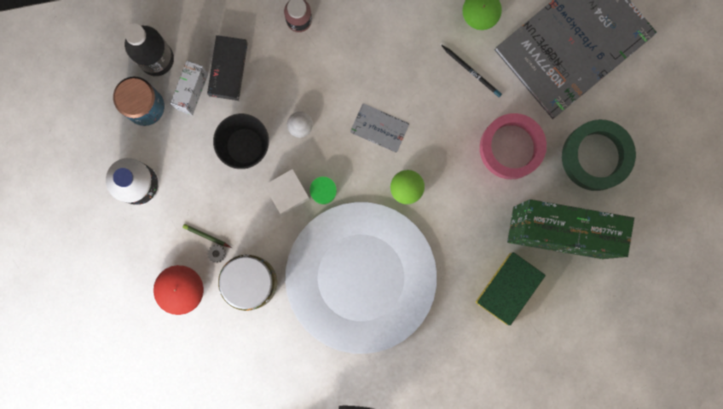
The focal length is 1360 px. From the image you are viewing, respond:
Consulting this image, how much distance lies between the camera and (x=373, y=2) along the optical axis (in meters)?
2.284

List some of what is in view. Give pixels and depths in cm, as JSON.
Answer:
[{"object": "pen", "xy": [471, 71], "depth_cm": 227.0}, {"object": "cube", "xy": [286, 192], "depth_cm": 221.1}]

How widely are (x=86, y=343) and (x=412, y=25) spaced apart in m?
0.757

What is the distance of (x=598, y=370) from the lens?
2252 millimetres

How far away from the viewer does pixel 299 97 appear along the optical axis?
89.51 inches

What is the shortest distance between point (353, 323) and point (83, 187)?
502mm

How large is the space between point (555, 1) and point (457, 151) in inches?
11.69

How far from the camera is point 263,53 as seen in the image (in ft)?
7.471

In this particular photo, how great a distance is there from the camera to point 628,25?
2.259 metres

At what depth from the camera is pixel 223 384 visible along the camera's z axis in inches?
88.42

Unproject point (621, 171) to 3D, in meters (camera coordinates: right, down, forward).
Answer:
(0.423, -0.054, 2.222)

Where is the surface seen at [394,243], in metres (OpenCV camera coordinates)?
(0.054, 0.064, 2.255)

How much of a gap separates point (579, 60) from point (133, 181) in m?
0.756

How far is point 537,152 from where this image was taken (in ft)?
7.294

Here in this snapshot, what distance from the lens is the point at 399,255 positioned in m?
2.255
